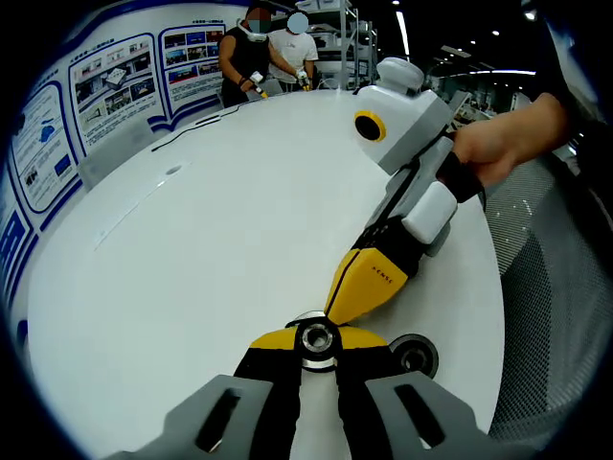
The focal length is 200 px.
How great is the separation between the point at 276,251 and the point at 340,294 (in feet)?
0.328

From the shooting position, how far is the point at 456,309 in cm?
13.9

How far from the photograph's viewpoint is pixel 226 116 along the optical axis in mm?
761

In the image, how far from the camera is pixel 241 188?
0.919 feet

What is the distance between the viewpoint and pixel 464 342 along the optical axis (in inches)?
4.56

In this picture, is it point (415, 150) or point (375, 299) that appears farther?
point (415, 150)

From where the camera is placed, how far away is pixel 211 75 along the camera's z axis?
5.310 feet

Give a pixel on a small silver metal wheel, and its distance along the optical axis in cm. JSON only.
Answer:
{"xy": [317, 339], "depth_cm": 13.1}

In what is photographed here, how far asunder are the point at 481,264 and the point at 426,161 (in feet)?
0.504

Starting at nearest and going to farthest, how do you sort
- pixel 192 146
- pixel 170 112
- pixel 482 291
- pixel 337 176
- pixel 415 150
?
pixel 415 150
pixel 482 291
pixel 337 176
pixel 192 146
pixel 170 112

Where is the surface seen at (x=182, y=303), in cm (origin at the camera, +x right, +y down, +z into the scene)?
(-12.1, 6.3, 15.3)

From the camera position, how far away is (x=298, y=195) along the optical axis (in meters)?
0.259

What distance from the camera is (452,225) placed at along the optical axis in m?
0.212

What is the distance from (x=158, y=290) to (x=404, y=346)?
0.227 meters

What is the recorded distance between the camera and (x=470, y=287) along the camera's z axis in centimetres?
15.1

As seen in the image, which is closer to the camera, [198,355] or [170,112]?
[198,355]

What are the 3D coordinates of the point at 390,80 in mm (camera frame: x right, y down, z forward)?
(58, -116, 110)

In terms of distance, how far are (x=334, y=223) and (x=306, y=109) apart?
2.223 ft
